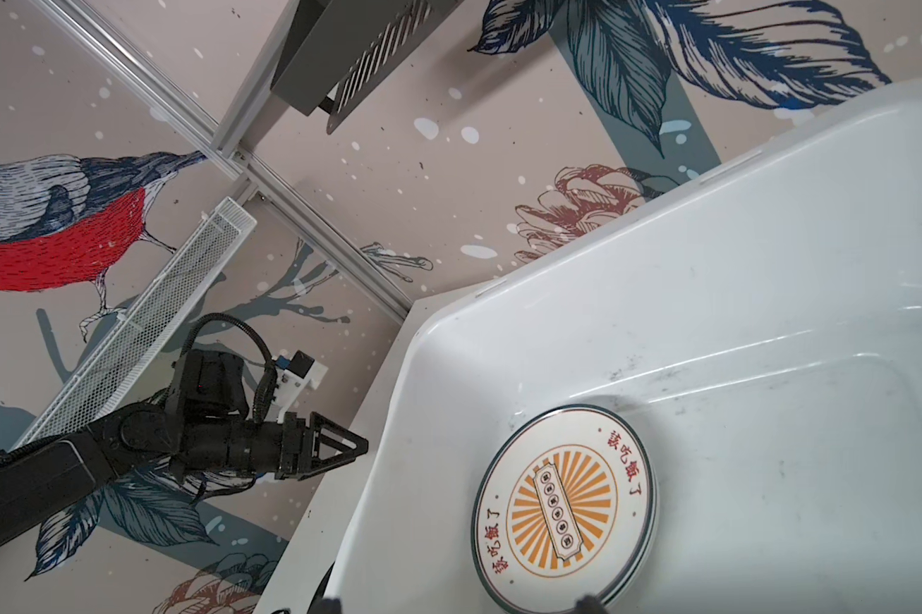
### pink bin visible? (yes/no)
no

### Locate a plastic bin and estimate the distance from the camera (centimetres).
<734, 261>, 35 centimeters

